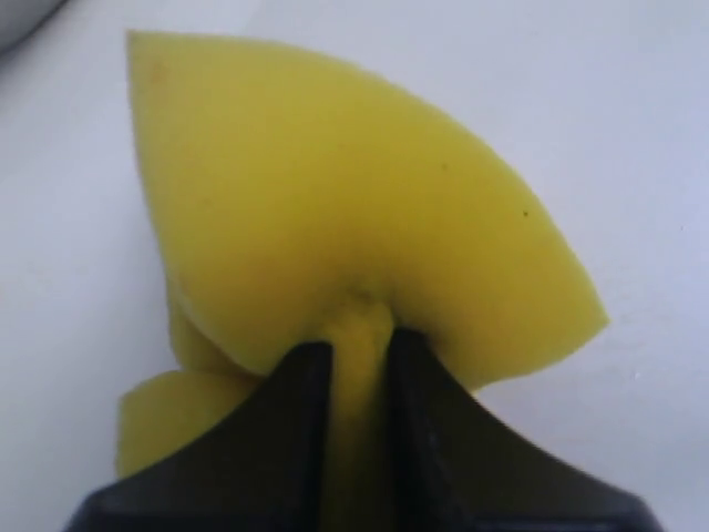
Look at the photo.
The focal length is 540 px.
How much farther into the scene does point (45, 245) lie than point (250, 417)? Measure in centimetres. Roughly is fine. 9 cm
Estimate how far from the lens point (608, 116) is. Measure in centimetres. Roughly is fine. 13 cm
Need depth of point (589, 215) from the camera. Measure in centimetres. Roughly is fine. 13 cm
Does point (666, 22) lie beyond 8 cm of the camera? yes
